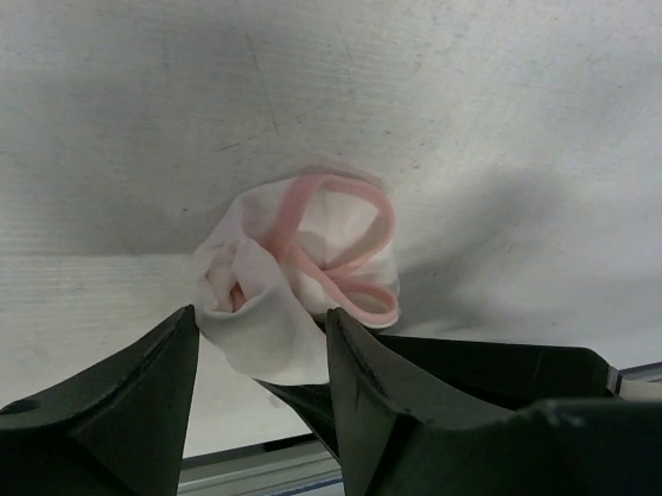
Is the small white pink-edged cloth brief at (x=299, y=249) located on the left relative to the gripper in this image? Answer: no
